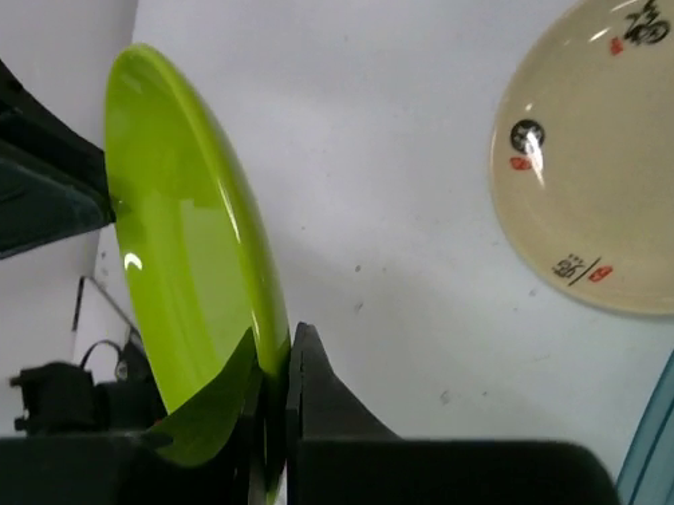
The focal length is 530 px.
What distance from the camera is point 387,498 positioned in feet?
0.102

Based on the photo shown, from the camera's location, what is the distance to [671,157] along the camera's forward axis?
0.783 feet

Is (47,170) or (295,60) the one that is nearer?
(47,170)

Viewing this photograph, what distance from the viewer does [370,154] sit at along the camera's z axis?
376mm

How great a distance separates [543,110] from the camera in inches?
11.04

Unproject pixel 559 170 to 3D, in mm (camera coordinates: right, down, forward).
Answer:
(112, -41, 275)

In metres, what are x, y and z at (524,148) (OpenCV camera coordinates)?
(0.098, -0.055, 0.286)

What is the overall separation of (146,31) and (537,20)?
0.568m

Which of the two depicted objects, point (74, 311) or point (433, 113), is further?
point (74, 311)

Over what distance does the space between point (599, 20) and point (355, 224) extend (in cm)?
18.8

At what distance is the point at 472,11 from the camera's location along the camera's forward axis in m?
0.320

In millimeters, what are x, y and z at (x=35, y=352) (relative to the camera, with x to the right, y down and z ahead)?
(-474, 158, 795)

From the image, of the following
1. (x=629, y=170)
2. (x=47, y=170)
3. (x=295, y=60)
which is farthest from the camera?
(x=295, y=60)

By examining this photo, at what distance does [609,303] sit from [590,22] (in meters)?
0.134

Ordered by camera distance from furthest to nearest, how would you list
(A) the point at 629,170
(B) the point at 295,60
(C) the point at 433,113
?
1. (B) the point at 295,60
2. (C) the point at 433,113
3. (A) the point at 629,170

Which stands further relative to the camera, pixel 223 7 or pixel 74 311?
pixel 74 311

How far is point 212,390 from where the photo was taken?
0.095 metres

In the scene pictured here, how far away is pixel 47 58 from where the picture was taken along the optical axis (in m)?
0.697

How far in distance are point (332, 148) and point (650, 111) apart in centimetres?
21.5

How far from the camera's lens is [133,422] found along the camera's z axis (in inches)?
21.81

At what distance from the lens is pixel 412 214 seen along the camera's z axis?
1.133 feet

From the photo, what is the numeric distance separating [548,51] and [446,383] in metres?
0.189

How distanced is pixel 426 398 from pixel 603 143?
17.3 centimetres
